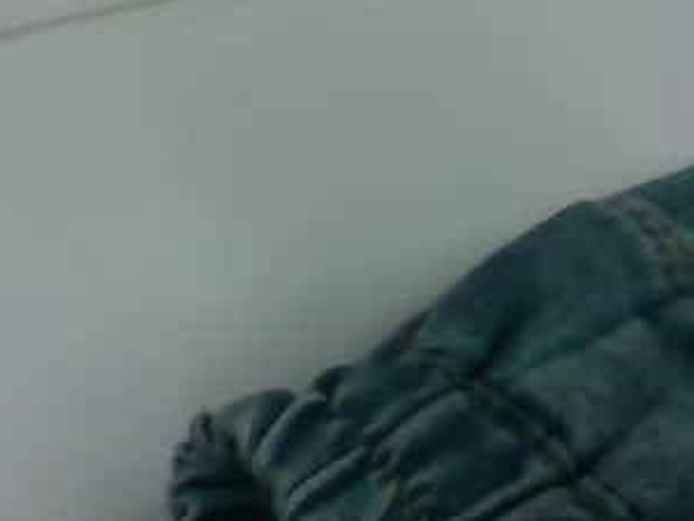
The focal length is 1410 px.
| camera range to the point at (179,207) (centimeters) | 29.8 |
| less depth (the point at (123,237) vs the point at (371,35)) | point at (123,237) |
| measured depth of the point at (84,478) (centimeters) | 25.1 |
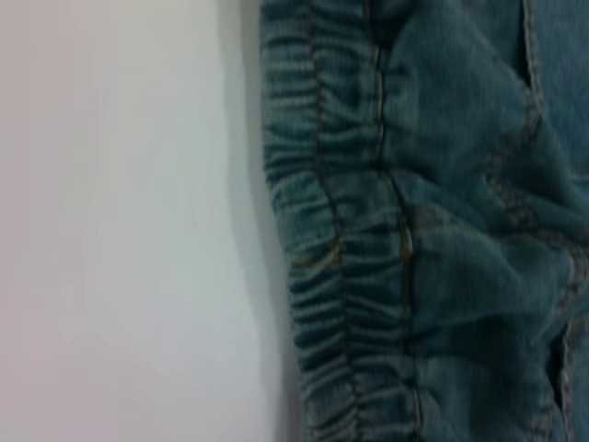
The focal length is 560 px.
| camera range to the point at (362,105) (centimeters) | 19.3 |
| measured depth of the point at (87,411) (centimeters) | 15.8 |
